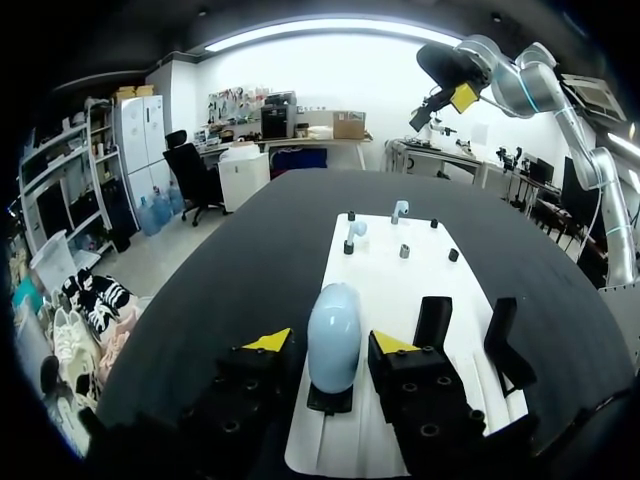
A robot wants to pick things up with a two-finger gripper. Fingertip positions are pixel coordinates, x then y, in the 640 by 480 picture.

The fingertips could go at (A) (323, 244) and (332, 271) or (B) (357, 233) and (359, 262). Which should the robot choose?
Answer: B

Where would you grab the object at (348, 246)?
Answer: [[327, 243], [381, 248]]

